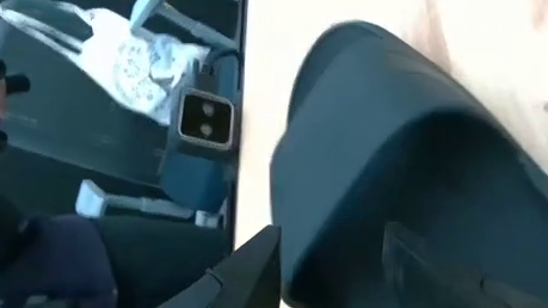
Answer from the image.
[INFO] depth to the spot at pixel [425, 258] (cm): 7.9
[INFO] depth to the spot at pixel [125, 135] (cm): 148.4
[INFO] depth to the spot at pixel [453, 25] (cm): 17.0
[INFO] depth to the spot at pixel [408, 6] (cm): 19.7
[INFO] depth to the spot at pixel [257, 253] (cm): 8.3
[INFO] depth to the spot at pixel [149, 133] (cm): 152.5
